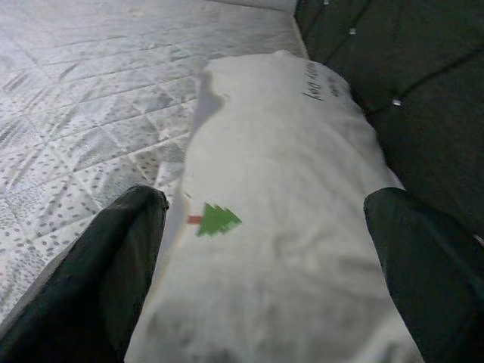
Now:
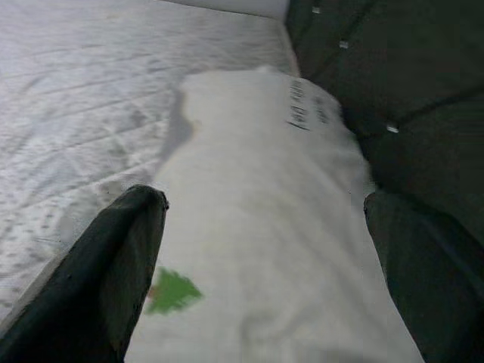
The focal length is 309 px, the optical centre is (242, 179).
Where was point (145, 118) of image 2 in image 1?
[171, 100]
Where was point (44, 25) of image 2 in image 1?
[73, 18]
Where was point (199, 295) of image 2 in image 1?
[239, 221]
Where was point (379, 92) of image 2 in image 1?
[384, 70]
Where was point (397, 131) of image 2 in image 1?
[400, 103]
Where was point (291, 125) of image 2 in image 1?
[307, 96]
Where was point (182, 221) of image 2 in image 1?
[220, 170]
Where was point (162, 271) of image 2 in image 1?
[206, 204]
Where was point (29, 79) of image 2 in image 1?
[66, 66]
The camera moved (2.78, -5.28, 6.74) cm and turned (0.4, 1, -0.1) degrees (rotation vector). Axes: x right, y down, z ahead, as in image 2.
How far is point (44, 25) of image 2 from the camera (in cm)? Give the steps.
Match in image 1: (73, 18)
Lens distortion: small
Corrected for the turn = (73, 18) rotated by (-0.4, -1, 0.1) degrees = (67, 19)
Disparity in x = 67 - 44 = 23 px
Pixels from centre = 67 - 242 = -175 px
Depth = (focal length × move right - pixels from centre × move ahead) / disparity = (309 × 2.78 - (-175) × 6.74) / 23 = (859.02 - (-1179.5)) / 23 = 2038.52 / 23 = 88.6 cm
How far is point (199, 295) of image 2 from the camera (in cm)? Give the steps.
Match in image 1: (239, 221)
Lens distortion: small
Corrected for the turn = (239, 221) rotated by (-0.4, -1, 0.1) degrees = (234, 223)
Disparity in y = 223 - 295 = -72 px
Pixels from centre = 223 - 179 = 44 px
Depth = (focal length × move down - pixels from centre × move ahead) / disparity = (309 × (-5.28) - 44 × 6.74) / (-72) = (-1631.52 - 296.56) / (-72) = -1928.08 / (-72) = 26.8 cm
